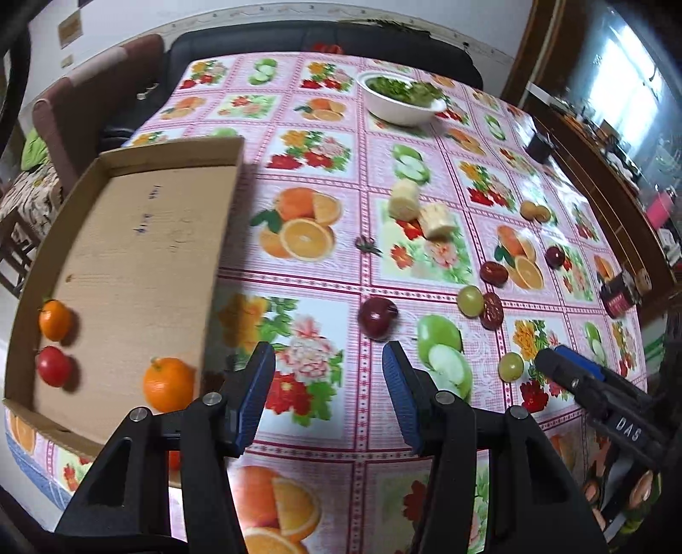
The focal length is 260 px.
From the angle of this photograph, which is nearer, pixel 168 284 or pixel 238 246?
pixel 168 284

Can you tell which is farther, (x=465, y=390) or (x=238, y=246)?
(x=238, y=246)

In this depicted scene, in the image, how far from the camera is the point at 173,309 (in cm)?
16.9

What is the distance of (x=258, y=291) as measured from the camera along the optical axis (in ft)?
0.627

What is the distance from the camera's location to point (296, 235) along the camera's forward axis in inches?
8.71

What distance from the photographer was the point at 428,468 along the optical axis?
0.133 metres

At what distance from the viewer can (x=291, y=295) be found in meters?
0.193

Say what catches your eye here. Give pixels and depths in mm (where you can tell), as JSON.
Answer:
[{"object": "dark purple fruit", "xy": [377, 318], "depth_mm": 168}, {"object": "red tomato", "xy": [53, 367]}, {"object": "dark stem scrap", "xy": [368, 245], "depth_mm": 222}, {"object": "shallow cardboard tray", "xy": [141, 256], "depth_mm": 186}]

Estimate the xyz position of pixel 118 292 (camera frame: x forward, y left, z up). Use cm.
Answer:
(16.6, 17.3, -1.1)

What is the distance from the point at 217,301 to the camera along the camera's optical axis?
18.2cm

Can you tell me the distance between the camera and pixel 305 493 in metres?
0.121

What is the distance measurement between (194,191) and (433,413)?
26.7cm

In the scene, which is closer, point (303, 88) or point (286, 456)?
point (286, 456)

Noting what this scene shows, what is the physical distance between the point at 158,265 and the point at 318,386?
157 millimetres

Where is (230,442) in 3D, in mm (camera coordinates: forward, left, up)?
(61, 28, -46)

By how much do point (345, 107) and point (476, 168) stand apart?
22.8 cm

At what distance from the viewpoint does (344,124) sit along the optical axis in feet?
1.081

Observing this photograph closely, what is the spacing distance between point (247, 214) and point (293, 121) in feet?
0.631
